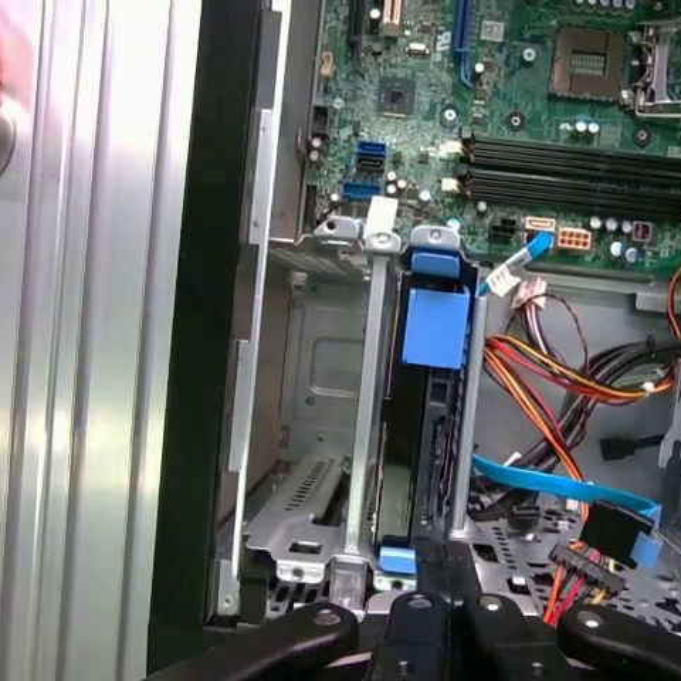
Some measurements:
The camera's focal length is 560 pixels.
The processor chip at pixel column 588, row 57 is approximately 40 mm in width.
